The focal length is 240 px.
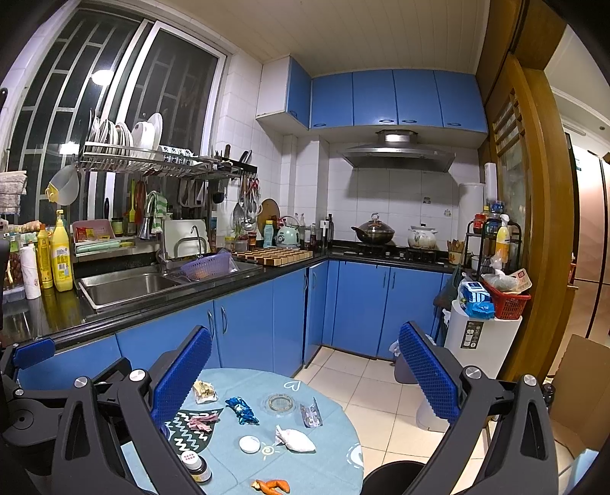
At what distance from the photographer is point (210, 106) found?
1249mm

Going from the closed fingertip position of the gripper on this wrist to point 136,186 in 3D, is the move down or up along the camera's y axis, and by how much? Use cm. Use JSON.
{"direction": "up", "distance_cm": 36.5}

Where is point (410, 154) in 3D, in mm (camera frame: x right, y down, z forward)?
(753, -743, 1436)

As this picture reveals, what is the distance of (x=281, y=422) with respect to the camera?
1.377 ft

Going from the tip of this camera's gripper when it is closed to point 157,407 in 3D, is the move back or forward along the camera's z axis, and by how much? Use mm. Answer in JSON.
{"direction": "back", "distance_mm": 71}

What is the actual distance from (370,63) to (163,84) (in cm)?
162.2

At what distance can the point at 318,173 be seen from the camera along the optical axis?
1.985m

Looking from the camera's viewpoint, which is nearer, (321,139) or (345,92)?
(345,92)

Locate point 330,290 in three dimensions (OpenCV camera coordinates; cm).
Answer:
(19.0, 24.1, 174.6)

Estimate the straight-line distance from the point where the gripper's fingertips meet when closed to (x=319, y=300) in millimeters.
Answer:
1527

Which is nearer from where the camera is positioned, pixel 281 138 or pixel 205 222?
pixel 205 222

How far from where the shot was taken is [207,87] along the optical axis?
47.66 inches

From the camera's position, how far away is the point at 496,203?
856 millimetres

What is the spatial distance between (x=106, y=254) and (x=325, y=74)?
2186 mm

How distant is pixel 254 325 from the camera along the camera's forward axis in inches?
38.79

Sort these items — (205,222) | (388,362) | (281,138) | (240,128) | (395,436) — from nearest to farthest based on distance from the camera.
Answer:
1. (395,436)
2. (205,222)
3. (240,128)
4. (388,362)
5. (281,138)

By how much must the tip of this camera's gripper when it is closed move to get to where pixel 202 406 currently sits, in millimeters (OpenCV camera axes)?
(-244, 314, 304)

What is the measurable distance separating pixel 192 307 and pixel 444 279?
1461 millimetres

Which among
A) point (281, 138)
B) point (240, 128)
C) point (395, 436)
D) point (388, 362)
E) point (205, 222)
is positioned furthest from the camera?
point (281, 138)

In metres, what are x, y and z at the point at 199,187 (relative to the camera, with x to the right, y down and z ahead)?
(-0.600, -0.407, 1.202)

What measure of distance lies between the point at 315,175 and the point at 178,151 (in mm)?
1363

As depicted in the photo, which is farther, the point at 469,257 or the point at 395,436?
the point at 469,257

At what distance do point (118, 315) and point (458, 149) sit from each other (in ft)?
8.116

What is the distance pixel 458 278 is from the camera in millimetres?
1266

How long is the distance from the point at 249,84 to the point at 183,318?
1.720 meters

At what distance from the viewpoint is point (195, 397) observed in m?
0.459

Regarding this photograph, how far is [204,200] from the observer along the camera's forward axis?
1263 mm
